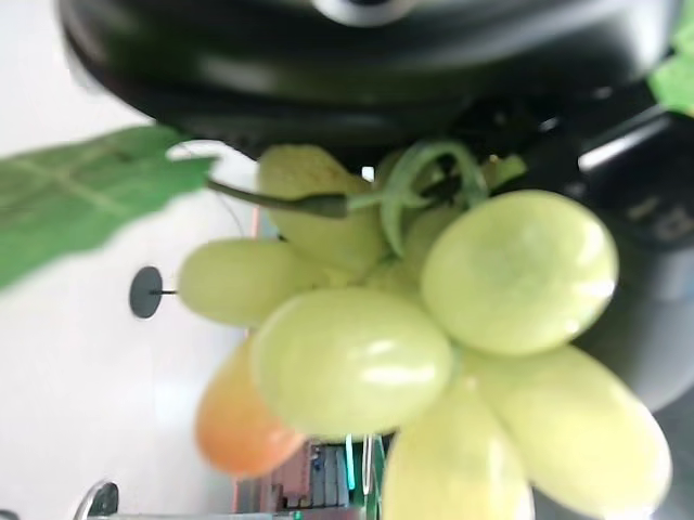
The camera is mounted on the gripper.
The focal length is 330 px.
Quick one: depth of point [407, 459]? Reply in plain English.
Looks like 55 millimetres.

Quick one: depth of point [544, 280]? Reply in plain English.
Looks like 49 millimetres.

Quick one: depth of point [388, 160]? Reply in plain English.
Looks like 65 millimetres.

